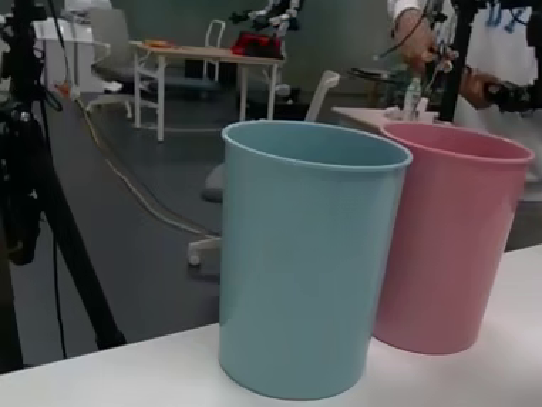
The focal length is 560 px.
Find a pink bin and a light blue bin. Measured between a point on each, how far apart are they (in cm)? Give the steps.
Pink bin: at (458, 205), depth ≈ 49.2 cm
Light blue bin: at (306, 236), depth ≈ 39.2 cm
Difference across the image ≈ 13.2 cm
Depth difference = 49.2 - 39.2 = 10.0 cm
Total distance = √(difference across the image² + depth difference²) = √(13.2² + 10.0²) = 16.6 cm
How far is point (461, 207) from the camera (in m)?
0.492
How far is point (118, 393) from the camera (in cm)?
43.7
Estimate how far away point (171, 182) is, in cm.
337.5
